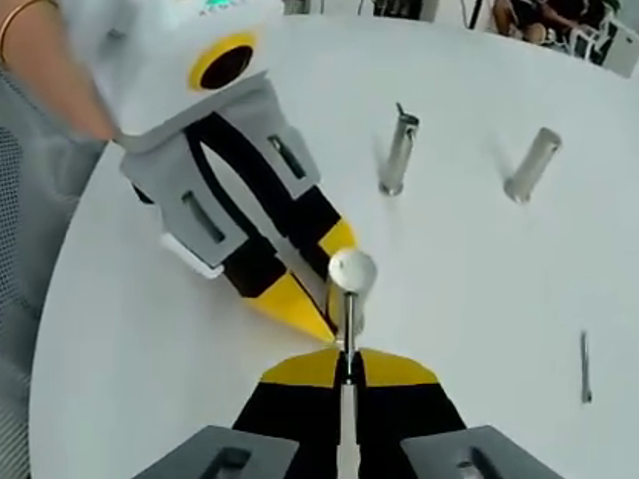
1. What's the length of the vector from the spare cotter pin at 584,366 to point 148,103?
[a] 777 millimeters
[b] 278 millimeters
[c] 392 millimeters
[d] 552 millimeters
b
2. Estimate, in the real 3D scene, the distance from point 566,168 to point 68,286.
[a] 213 millimeters
[b] 454 millimeters
b
3. depth from camera for point 218,195
[a] 140 millimeters
[b] 98 millimeters
[c] 69 millimeters
[d] 49 millimeters
a
4. how far away is point 561,281 from point 218,195
[a] 82 millimeters
[b] 398 millimeters
[c] 235 millimeters
[d] 139 millimeters
c
5. From this vantage point, how far off is the spare cotter pin at 584,366?
[a] 154 millimeters
[b] 242 millimeters
[c] 380 millimeters
a
6. What depth would a depth sensor at the camera report for point 148,103?
[a] 132 millimeters
[b] 91 millimeters
b
7. does point 566,168 sit further than 200 millimeters away from the lens
[a] No
[b] Yes
b
